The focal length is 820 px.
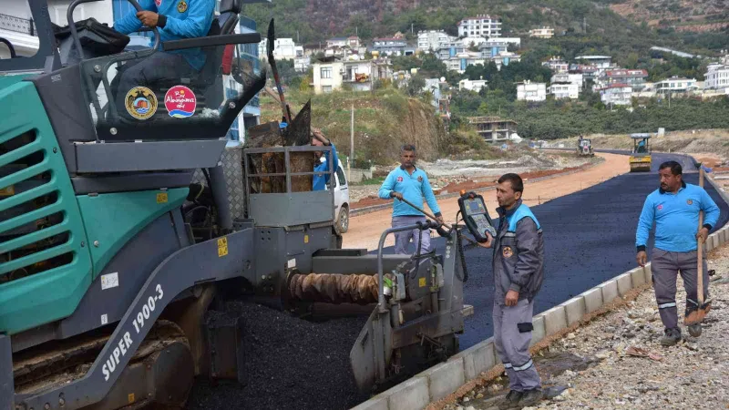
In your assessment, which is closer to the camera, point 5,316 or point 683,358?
point 5,316

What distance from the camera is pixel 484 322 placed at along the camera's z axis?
372 inches

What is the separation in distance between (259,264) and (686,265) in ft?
14.9

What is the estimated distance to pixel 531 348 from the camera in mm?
8148

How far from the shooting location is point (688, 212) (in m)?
8.30

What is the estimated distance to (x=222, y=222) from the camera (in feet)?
20.7

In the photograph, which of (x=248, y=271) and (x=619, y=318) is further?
(x=619, y=318)

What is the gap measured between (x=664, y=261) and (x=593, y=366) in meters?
1.54

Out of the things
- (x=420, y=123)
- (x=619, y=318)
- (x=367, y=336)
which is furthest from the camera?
(x=420, y=123)

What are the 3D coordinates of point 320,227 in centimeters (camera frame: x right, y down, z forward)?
(-38, 19, 701)

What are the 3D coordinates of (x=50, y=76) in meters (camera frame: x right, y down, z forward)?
(-1.76, -0.72, 4.58)

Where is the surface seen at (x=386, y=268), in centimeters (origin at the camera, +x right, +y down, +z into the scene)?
(19, 55, 707)

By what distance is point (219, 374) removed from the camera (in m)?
5.96

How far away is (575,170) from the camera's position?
5500cm

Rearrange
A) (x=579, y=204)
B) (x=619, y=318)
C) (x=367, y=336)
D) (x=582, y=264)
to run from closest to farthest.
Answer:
(x=367, y=336), (x=619, y=318), (x=582, y=264), (x=579, y=204)

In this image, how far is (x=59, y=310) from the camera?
4500 mm

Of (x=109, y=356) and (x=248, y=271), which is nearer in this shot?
(x=109, y=356)

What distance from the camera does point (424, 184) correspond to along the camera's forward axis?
31.1 ft

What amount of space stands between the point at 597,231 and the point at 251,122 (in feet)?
57.9

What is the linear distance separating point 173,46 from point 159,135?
0.56m

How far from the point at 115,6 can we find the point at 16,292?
2086 mm

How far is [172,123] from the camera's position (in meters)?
5.11

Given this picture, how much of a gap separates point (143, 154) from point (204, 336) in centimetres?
161
